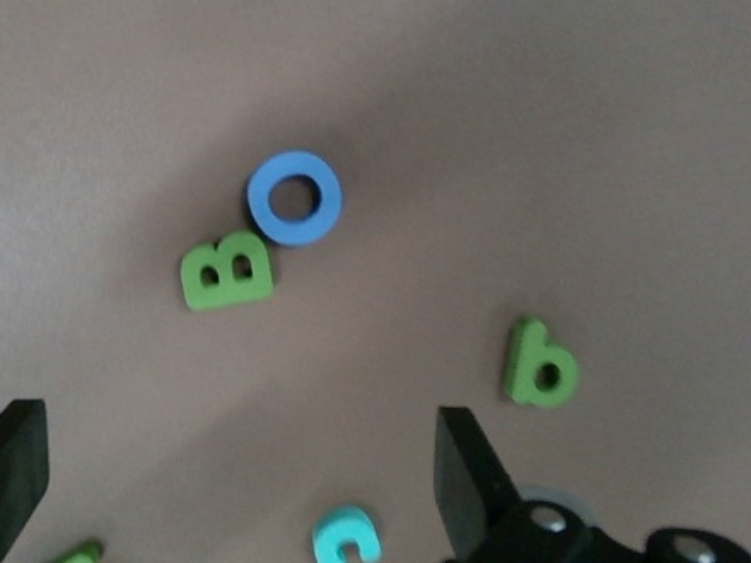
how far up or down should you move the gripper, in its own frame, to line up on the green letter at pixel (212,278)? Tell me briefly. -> 2.3 cm up.
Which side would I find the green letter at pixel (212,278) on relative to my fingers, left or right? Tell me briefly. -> Left, judging by the image.
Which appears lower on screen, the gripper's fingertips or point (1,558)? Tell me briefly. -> Point (1,558) is lower in the image.
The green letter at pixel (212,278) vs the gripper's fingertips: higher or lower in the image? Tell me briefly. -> In the image, the green letter at pixel (212,278) appears higher than the gripper's fingertips.
